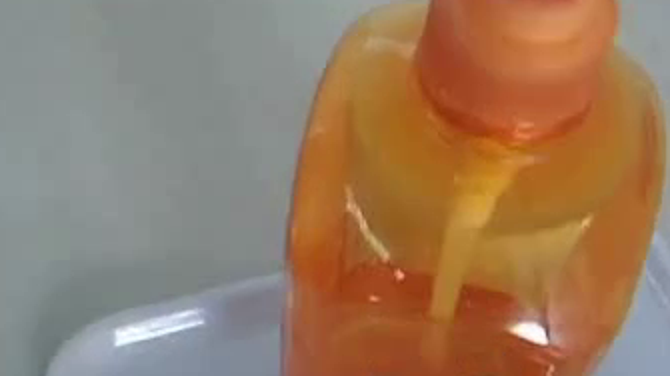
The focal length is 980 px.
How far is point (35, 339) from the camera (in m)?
0.384
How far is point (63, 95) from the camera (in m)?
0.461
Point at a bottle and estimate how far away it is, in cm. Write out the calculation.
Pixel: (483, 163)
Opposite edges: (311, 112), (662, 182)
Span in pixels = sqrt((662 - 311)**2 + (182 - 112)**2) = 358 px
Actual span ~ 7.7 cm
Distance from the camera = focal length * actual span / span in pixels = 980 * 7.7 / 358 = 21.1 cm
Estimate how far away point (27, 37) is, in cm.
48.1
